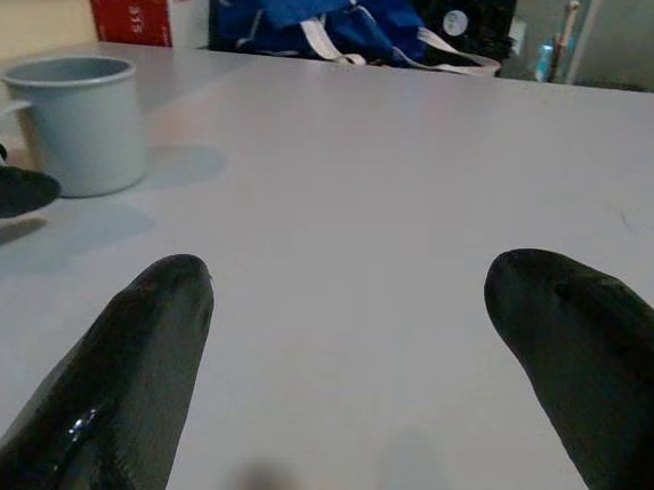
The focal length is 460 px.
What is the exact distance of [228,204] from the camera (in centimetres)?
31.2

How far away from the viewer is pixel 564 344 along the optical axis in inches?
3.08

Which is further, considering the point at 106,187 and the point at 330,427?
the point at 106,187

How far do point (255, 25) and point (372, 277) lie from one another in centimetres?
70.6

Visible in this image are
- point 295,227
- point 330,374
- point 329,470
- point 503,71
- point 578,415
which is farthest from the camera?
point 503,71

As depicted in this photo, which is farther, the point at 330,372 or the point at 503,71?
the point at 503,71

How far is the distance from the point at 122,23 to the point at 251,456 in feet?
2.734

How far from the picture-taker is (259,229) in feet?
0.939

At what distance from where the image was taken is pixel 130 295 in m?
0.076

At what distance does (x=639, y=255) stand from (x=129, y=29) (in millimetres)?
821

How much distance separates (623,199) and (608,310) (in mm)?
327

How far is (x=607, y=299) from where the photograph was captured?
0.240 feet

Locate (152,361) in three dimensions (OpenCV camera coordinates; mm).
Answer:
(-26, 17, 68)

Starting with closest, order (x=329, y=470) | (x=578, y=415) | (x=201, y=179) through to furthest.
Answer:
(x=578, y=415) < (x=329, y=470) < (x=201, y=179)

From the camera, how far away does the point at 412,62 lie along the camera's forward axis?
0.785 metres

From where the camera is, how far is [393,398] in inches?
7.29

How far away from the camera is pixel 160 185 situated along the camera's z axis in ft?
1.094

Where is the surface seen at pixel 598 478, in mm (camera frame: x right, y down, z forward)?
(43, 37, 74)

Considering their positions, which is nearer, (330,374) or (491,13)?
(330,374)

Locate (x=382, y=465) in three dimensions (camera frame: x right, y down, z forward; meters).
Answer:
(0.019, 0.076, 0.162)

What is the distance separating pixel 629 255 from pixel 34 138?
37.3cm

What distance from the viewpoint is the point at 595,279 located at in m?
0.078

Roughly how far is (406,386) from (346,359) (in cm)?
2.8
